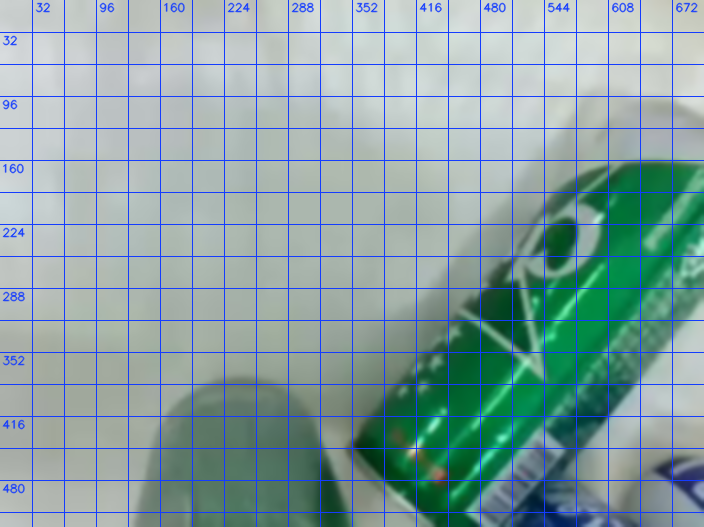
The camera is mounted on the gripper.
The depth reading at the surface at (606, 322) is 21.7 centimetres.
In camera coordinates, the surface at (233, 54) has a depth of 24.7 centimetres.
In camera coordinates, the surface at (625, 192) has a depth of 22.5 centimetres.
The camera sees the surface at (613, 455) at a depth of 28.3 centimetres.
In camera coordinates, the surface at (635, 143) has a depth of 23.3 centimetres.
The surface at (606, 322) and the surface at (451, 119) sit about 8.0 centimetres from each other.
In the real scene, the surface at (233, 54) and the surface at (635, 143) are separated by 11.5 centimetres, point to point.
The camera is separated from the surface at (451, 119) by 26.0 centimetres.
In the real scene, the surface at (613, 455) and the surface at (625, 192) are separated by 10.2 centimetres, point to point.
